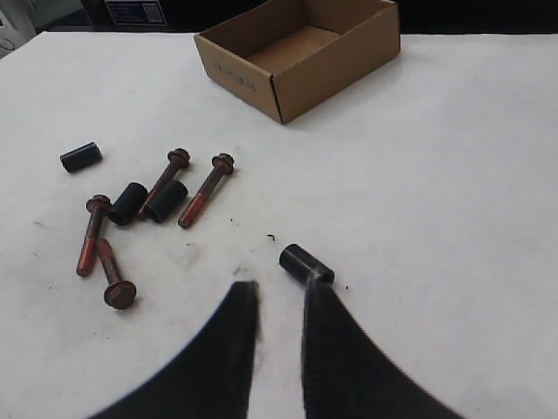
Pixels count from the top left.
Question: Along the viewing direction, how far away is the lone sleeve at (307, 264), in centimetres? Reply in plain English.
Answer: The distance between the lens and the lone sleeve at (307, 264) is 29 centimetres.

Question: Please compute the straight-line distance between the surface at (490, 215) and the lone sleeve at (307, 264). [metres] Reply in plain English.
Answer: Going straight from the surface at (490, 215) to the lone sleeve at (307, 264) covers 0.12 metres.

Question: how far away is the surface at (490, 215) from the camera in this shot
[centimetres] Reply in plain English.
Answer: The estimated depth of the surface at (490, 215) from the camera is 30 centimetres.

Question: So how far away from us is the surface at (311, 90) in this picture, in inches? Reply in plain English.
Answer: The surface at (311, 90) has a depth from the camera of 17 inches.

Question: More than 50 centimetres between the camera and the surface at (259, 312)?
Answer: no

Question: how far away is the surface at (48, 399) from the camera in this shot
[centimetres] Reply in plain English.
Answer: The surface at (48, 399) has a depth from the camera of 28 centimetres.

